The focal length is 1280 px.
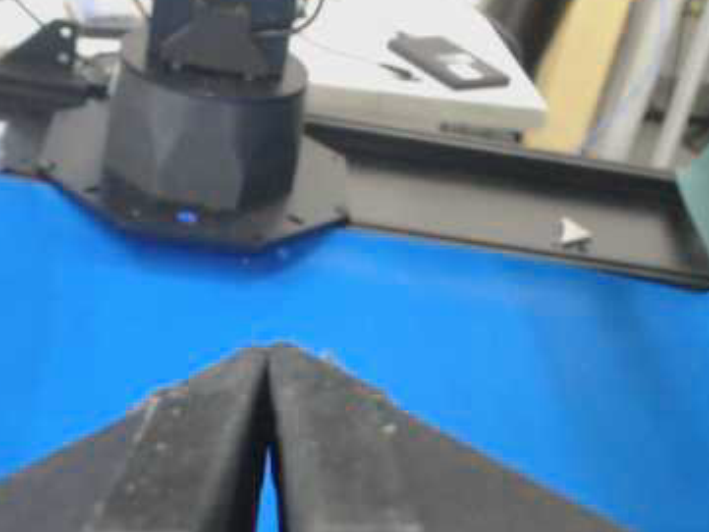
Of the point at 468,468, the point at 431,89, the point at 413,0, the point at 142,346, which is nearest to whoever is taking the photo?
the point at 468,468

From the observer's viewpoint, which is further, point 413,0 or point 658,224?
point 413,0

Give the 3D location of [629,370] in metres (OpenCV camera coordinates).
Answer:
(0.161, 0.062, 0.760)

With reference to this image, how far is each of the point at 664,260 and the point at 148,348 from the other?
39.8 centimetres

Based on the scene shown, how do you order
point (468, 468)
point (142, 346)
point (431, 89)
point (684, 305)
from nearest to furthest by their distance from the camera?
point (468, 468), point (142, 346), point (684, 305), point (431, 89)

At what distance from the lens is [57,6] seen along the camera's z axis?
3.666ft

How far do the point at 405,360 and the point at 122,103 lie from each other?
227mm

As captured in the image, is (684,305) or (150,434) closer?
(150,434)

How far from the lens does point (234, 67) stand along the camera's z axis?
730 millimetres

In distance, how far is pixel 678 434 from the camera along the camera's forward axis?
70.8cm

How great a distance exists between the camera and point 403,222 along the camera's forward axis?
869 millimetres

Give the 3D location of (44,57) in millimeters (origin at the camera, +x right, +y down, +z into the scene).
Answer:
(-229, -154, 938)

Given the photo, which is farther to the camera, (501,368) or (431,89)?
(431,89)

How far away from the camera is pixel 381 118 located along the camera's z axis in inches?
43.90

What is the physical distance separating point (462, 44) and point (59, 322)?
2.239 ft

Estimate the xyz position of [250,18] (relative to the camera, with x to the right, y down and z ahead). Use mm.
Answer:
(-58, -136, 710)

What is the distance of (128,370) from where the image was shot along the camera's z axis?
650mm

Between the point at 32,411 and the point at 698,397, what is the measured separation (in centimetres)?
38.3

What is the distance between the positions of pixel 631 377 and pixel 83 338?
317 mm

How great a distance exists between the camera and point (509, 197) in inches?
37.07

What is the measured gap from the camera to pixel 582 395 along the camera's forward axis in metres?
0.724

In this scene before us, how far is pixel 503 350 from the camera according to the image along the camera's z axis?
748mm

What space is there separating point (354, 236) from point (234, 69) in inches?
6.15
